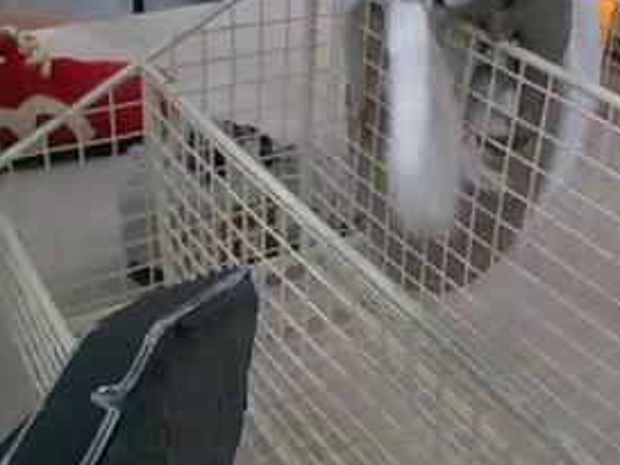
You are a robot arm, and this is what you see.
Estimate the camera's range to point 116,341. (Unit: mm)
Seen from the camera, point 116,341 lies at a depth of 81 mm.

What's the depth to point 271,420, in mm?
The distance between the lens and point 271,420 is 363 mm.

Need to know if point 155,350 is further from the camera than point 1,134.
no

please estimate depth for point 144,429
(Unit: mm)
The distance from the camera to point 144,429 is 75 mm.

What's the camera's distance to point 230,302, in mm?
Looking through the camera, point 230,302 is about 98 mm away.

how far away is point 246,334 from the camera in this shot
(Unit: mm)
From the viewpoint of this photo, point 246,334 is 104 mm away.

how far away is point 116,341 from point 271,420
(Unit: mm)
The direct distance between point 271,420 and point 116,341 works out to 290 mm.

